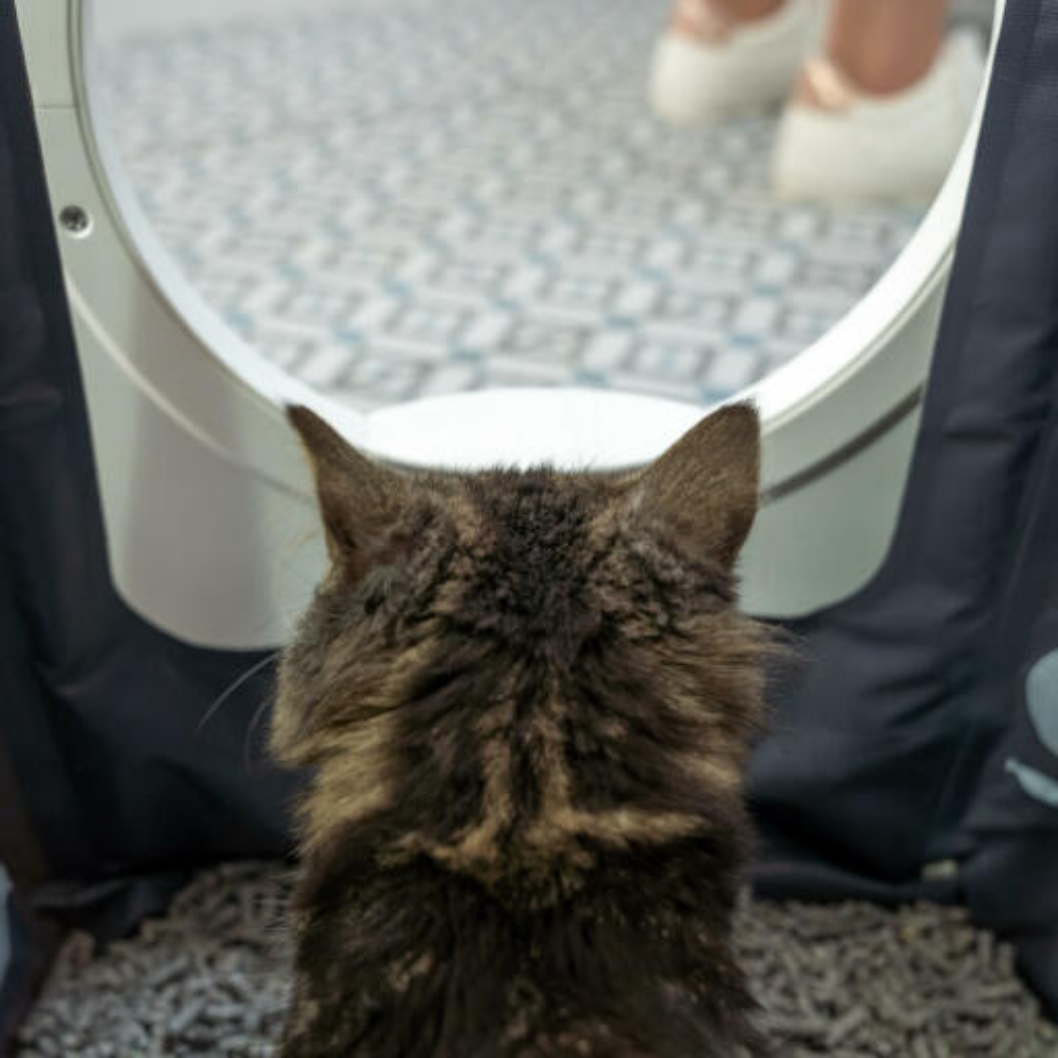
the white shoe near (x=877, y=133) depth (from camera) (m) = 1.60
